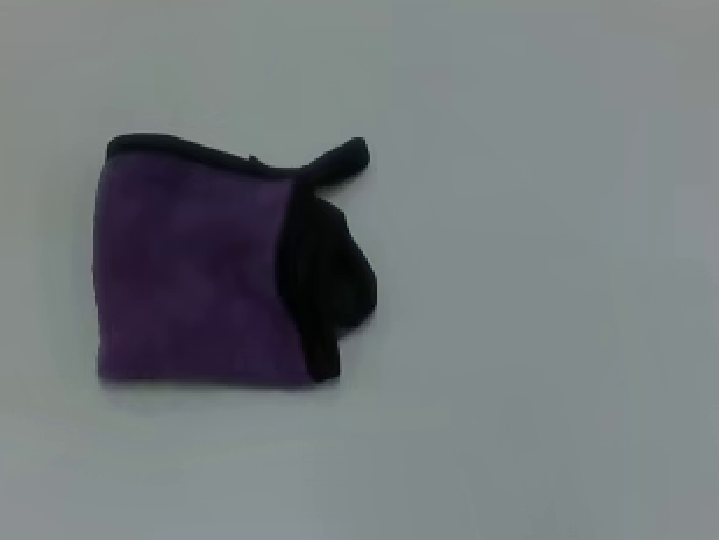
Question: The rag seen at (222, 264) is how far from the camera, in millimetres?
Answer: The rag seen at (222, 264) sits about 569 mm away.

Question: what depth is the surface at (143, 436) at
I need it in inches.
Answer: Roughly 21.1 in.

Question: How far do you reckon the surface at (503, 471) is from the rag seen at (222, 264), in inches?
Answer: I get 5.5 in.

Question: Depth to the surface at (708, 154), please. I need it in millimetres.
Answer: 644 mm.

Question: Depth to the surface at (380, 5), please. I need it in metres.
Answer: I'd say 0.685 m.

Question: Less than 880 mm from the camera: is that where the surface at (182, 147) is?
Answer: yep

